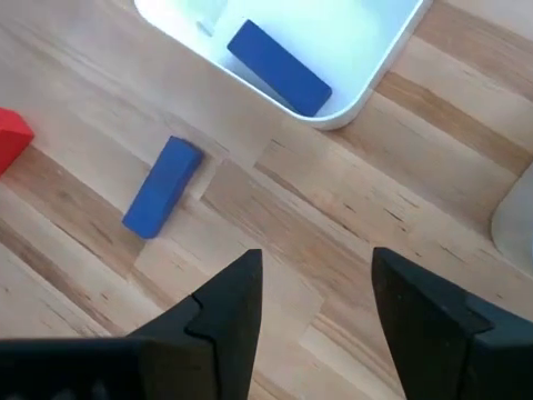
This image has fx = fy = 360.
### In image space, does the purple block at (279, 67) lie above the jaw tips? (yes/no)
Yes.

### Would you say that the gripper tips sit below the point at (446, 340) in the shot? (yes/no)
No.

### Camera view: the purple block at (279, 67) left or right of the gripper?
Looks like left.

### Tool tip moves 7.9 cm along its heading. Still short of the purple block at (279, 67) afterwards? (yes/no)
yes

